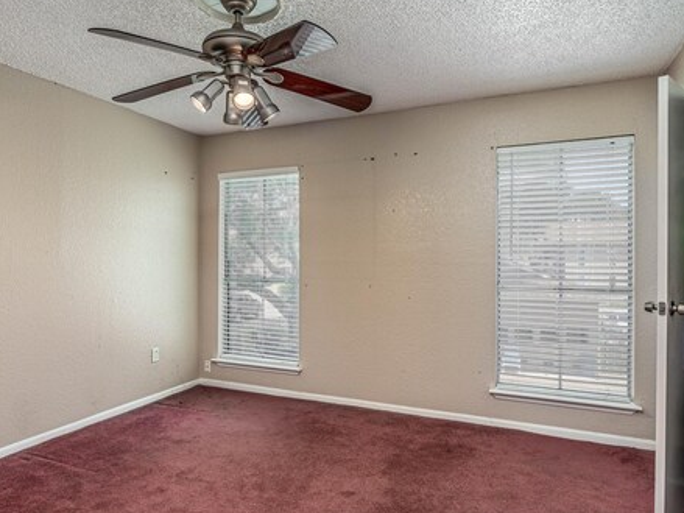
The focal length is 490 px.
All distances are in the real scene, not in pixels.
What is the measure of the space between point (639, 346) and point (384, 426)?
179cm

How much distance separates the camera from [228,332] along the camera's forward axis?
4.65 metres

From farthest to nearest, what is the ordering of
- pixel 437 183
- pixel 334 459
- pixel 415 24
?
pixel 437 183, pixel 334 459, pixel 415 24

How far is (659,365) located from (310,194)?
286cm

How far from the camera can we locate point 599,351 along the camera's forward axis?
129 inches

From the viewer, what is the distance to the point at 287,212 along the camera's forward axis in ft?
14.3

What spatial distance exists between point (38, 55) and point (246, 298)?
2455 mm

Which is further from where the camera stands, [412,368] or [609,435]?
[412,368]

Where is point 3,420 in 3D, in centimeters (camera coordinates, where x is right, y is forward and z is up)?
(-208, 303, -101)

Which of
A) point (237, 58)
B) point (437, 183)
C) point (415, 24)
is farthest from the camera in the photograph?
point (437, 183)

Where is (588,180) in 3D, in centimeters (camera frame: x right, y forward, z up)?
(166, 329, 51)

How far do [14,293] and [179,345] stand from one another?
1.58 metres

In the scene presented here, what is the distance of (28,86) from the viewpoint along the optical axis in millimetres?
3169

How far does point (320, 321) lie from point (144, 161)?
1981mm

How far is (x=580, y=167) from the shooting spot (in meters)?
3.31

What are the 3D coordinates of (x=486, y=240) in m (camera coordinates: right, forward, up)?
(1.05, 3.55, 0.11)

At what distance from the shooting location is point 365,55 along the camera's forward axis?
9.38 feet

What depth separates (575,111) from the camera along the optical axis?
10.9 feet

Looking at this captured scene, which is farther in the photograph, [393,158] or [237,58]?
[393,158]

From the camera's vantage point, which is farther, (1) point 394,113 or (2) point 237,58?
(1) point 394,113

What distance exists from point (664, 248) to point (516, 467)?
1.53 metres

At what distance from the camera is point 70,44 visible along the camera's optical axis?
108 inches

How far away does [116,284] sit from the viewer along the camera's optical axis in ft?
12.5
